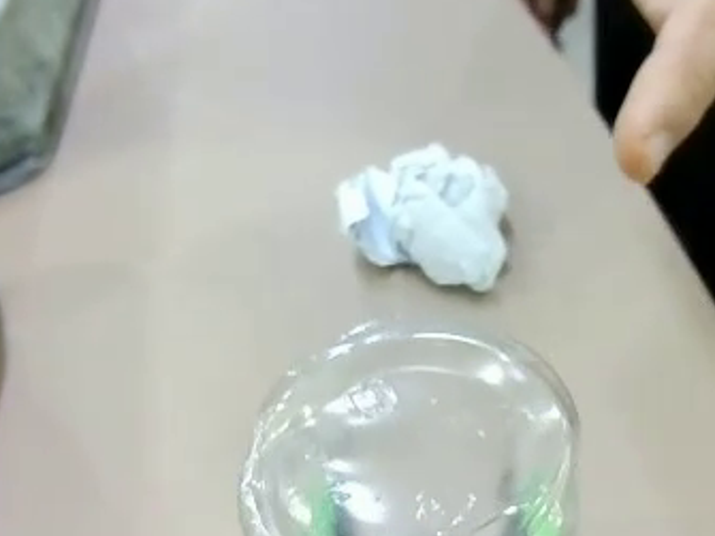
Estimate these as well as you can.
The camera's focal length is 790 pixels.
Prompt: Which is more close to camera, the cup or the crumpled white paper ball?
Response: The cup

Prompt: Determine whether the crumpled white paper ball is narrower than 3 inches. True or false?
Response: True

